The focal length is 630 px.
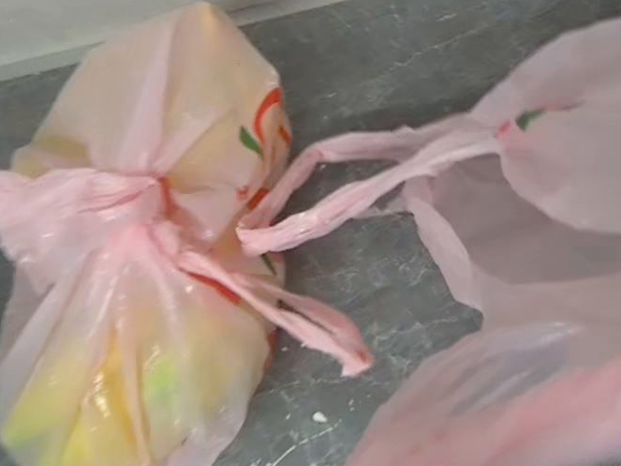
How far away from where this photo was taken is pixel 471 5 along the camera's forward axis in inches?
20.62

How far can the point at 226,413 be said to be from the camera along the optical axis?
374 mm

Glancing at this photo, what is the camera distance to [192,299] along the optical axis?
1.165 ft

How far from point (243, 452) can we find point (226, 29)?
255 mm

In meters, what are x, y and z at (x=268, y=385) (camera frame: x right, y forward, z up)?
(-0.026, 0.447, -0.093)

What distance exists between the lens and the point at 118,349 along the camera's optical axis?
0.352 metres

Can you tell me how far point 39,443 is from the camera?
13.98 inches

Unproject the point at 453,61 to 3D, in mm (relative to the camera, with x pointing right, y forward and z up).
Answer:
(121, 506, 135)

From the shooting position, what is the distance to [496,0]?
0.519m

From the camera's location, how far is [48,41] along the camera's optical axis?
0.626 metres

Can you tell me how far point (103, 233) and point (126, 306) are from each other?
3.8 cm

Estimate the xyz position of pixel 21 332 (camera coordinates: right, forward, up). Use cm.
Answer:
(-15.1, 35.6, -4.6)

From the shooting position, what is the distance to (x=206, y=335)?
1.172 feet

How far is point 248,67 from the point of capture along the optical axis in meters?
0.393

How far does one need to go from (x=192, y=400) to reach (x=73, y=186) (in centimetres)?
12.5
